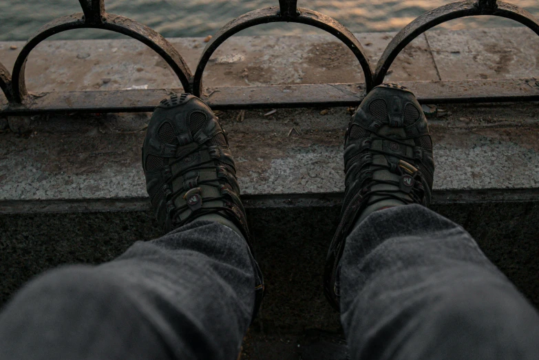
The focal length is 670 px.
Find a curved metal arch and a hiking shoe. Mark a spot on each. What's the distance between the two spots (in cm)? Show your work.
Curved metal arch: at (104, 25), depth ≈ 78.8 cm
Hiking shoe: at (381, 167), depth ≈ 81.8 cm
Difference in the image plane ≈ 36.9 cm
Depth difference = 81.8 - 78.8 = 3.0 cm
Total distance = √(difference in the image plane² + depth difference²) = √(36.9² + 3.0²) = 37.0 cm
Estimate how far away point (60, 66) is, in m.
1.046
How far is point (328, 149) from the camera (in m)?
0.869
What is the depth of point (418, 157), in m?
0.813
